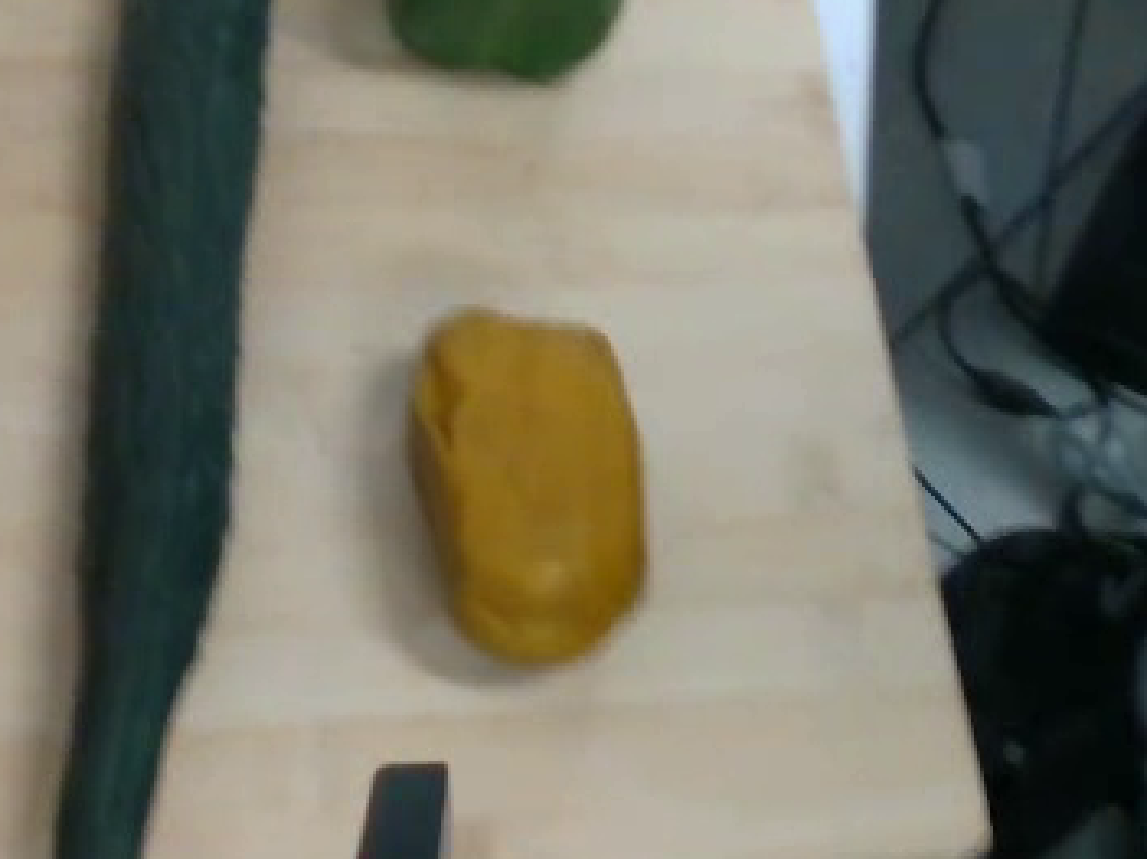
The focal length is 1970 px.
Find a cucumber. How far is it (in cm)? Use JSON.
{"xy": [171, 334], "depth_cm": 47.6}
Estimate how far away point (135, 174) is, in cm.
49.1
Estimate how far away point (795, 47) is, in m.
0.60
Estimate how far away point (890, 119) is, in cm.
142.1
